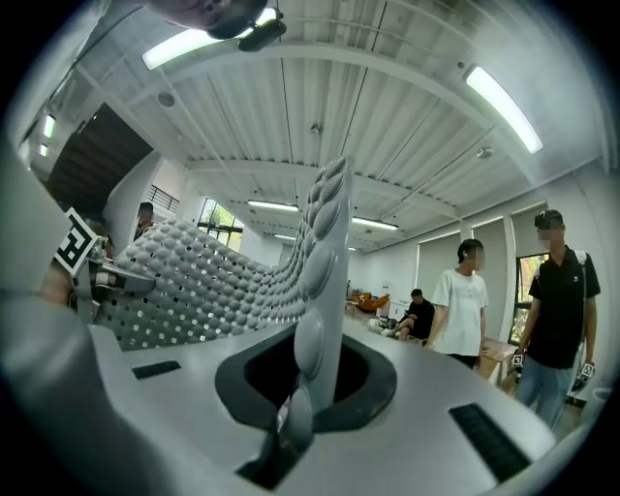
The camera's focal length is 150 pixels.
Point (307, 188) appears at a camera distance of 287 cm.
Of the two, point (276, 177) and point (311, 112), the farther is point (276, 177).
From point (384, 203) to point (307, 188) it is 166 cm.
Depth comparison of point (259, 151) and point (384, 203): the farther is point (384, 203).
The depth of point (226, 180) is 279 cm.
